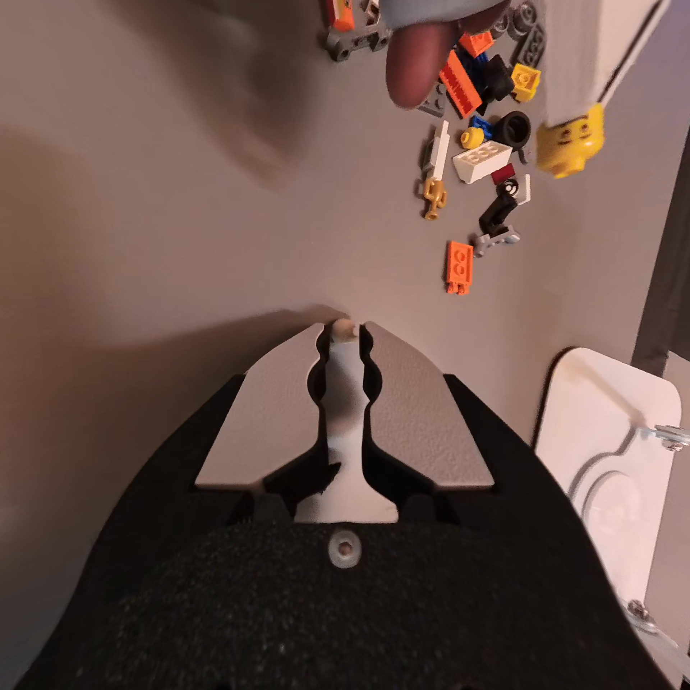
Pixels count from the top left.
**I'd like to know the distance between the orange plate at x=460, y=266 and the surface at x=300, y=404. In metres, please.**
Somewhere around 0.136 m.

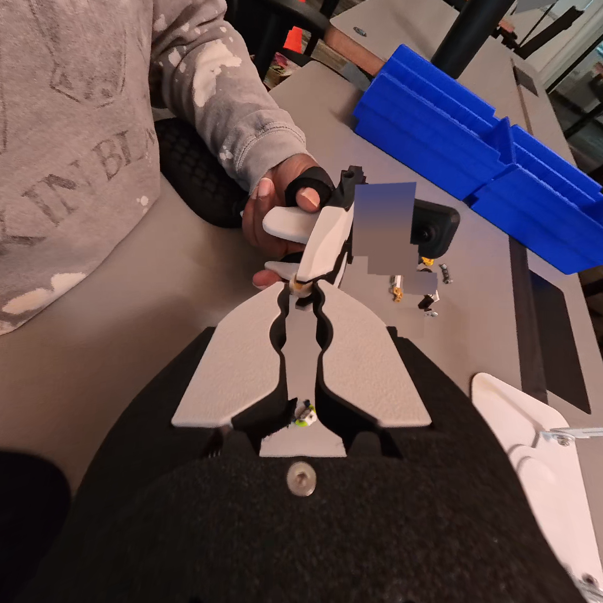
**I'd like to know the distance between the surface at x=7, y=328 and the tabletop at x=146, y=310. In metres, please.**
Somewhere around 0.092 m.

